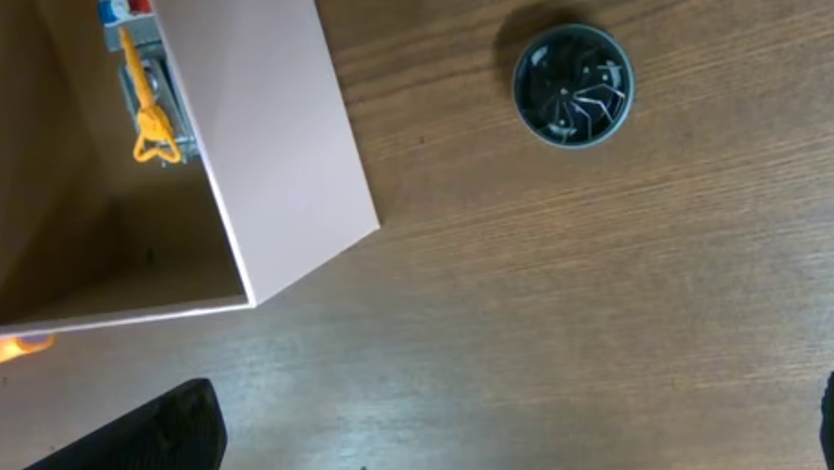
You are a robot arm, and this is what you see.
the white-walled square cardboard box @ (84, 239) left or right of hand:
left
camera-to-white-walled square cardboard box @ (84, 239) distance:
14.5 in
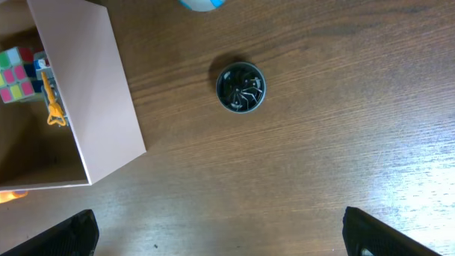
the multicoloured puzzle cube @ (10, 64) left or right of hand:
left
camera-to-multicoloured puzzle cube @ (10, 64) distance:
11.2 in
